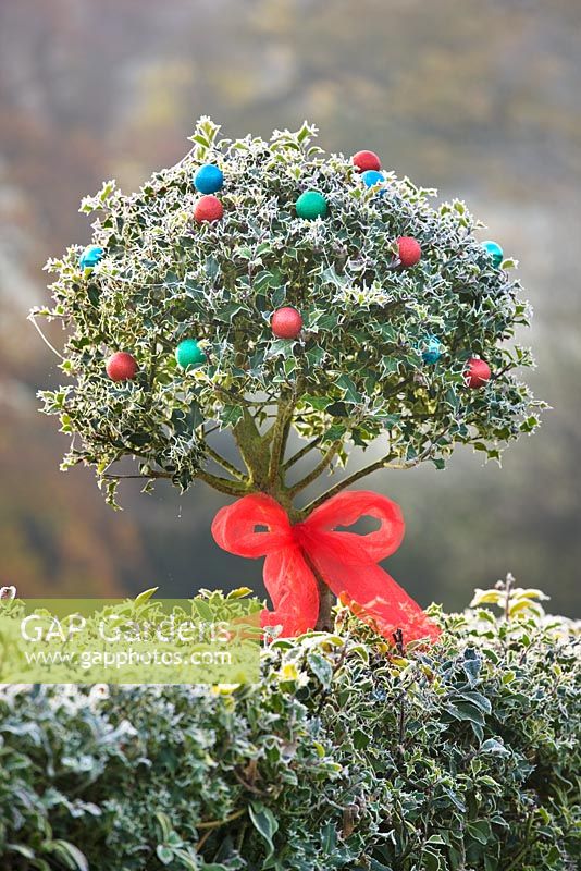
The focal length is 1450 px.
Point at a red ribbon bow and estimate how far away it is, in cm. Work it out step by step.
Position in the image: (325, 557)
Edges: (217, 516), (439, 629)
Size in the image = sqrt((439 - 217)^2 + (629 - 516)^2) = 249 px
Real size: about 35.9 cm
Distance = focal length * real size / size in the image = 1450 * 35.9 / 249 = 209.1 cm
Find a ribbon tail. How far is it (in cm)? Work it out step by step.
Position in the image: (378, 598)
Edges: (312, 554), (436, 638)
Size in the image = sqrt((436 - 312)^2 + (638 - 554)^2) = 150 px
Real size: about 21.6 cm
Distance = focal length * real size / size in the image = 1450 * 21.6 / 150 = 208.8 cm
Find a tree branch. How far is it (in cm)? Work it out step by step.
Position in the image: (353, 480)
Edges: (305, 508), (392, 457)
Size in the image = sqrt((392 - 305)^2 + (508 - 457)^2) = 101 px
Real size: about 14.9 cm
Distance = focal length * real size / size in the image = 1450 * 14.9 / 101 = 213.9 cm
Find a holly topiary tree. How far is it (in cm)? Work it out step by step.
Position in the image: (281, 322)
Edges: (33, 314), (524, 322)
Size in the image = sqrt((524 - 33)^2 + (322 - 314)^2) = 491 px
Real size: about 67.8 cm
Distance = focal length * real size / size in the image = 1450 * 67.8 / 491 = 200.2 cm
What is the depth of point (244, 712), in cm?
165.9
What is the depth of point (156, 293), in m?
1.959
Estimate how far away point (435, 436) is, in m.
2.040
